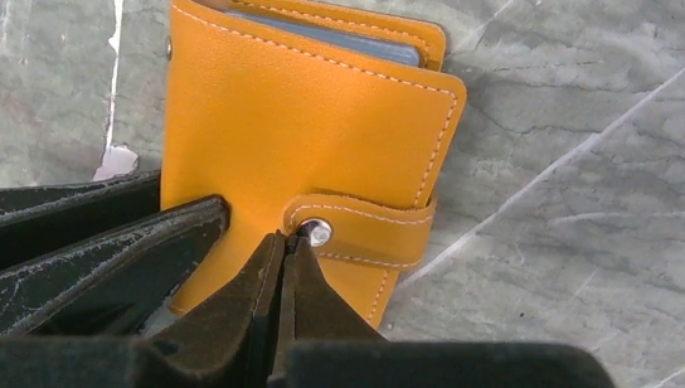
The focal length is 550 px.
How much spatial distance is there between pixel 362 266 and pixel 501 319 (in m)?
0.05

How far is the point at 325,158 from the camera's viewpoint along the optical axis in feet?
0.47

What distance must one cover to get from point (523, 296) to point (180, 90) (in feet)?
0.39

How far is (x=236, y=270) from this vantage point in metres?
0.17

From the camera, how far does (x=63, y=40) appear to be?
16.5 centimetres

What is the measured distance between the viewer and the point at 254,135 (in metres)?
0.14

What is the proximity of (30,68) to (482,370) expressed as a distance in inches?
7.37

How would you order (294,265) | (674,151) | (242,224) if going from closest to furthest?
(294,265) → (674,151) → (242,224)

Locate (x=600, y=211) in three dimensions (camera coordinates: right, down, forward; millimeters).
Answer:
(69, 4, 151)

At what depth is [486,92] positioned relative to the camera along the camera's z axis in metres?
0.14

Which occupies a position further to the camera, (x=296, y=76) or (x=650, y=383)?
(x=650, y=383)

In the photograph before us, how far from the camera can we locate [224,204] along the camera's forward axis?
0.526 ft

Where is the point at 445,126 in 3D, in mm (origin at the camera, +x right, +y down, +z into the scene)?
(25, -16, 135)

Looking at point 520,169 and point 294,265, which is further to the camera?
point 520,169

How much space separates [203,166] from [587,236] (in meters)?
0.11

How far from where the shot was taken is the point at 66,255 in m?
0.13

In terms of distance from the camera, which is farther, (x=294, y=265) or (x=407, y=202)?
(x=407, y=202)

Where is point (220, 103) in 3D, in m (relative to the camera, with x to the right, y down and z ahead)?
(-0.032, -0.024, 0.140)

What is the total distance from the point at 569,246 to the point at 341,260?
0.07 meters

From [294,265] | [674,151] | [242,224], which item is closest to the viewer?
[294,265]

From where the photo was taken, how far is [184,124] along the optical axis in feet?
0.48

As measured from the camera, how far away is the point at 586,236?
0.16 m

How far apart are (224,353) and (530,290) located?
124 mm
